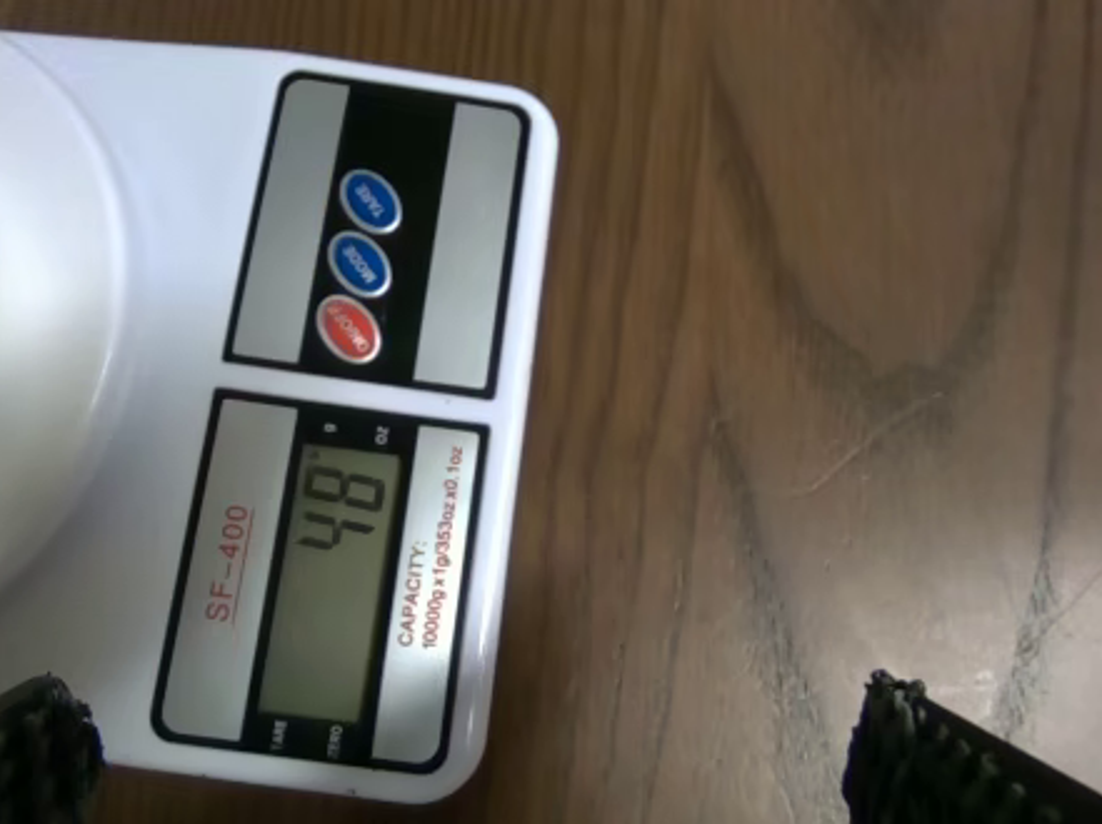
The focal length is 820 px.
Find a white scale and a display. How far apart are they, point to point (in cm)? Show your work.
White scale: pixel (198, 533), depth: about 15.8 cm
Display: pixel (341, 510), depth: about 16.0 cm
Offset across the image: about 2.8 cm
Depth offset = 16.0 - 15.8 = 0.2 cm
Distance = sqrt(offset across the image^2 + depth offset^2) = sqrt(2.8^2 + 0.2^2) = 2.8 cm
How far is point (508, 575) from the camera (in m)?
0.173
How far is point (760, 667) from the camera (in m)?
0.166
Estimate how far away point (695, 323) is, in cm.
18.2
